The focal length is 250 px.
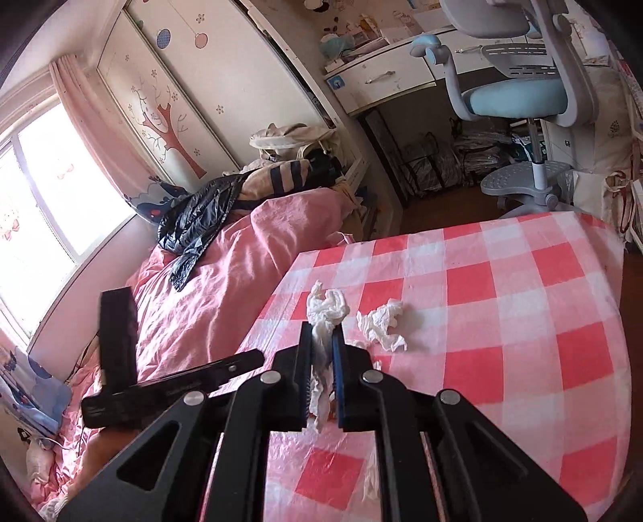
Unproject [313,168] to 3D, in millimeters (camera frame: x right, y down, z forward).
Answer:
(-27, -338, 779)

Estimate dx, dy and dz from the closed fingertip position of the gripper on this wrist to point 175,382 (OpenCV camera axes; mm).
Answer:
(-99, 39, 4)

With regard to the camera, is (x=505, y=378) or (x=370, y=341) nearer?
(x=505, y=378)

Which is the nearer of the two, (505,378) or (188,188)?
(505,378)

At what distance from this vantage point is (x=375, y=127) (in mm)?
1129

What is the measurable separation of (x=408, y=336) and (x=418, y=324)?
1.7cm

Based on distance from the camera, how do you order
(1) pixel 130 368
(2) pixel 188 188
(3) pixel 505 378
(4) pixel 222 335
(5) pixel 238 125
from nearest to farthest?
(1) pixel 130 368 → (3) pixel 505 378 → (4) pixel 222 335 → (5) pixel 238 125 → (2) pixel 188 188

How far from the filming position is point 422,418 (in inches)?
2.55

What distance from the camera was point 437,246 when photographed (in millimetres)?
311

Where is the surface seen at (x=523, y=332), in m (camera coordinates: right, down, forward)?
(0.185, 0.057, 0.165)

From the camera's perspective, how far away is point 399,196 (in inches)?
49.00

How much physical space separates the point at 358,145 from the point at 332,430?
103.8 centimetres

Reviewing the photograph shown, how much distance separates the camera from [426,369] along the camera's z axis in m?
0.205

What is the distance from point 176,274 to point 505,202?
123.1 centimetres

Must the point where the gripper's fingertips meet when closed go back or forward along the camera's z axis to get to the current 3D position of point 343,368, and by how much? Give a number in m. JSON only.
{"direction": "back", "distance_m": 0.043}

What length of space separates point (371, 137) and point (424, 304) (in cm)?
105.6

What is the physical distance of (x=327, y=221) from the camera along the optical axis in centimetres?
59.2

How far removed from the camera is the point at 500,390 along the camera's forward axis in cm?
14.6

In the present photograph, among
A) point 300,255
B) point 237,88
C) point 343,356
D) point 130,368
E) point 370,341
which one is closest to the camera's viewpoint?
point 343,356

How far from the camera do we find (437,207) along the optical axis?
3.695 ft

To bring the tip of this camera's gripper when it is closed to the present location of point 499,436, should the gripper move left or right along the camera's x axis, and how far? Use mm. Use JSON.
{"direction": "right", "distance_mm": 51}

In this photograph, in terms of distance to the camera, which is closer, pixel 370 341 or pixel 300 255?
pixel 370 341

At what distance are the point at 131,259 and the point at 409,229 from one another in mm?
1628

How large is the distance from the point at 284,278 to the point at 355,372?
0.389 metres

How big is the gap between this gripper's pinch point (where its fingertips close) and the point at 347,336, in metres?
0.168

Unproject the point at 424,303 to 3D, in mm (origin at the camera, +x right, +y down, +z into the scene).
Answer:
(117, 38, 262)

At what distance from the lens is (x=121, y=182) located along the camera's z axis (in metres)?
1.021
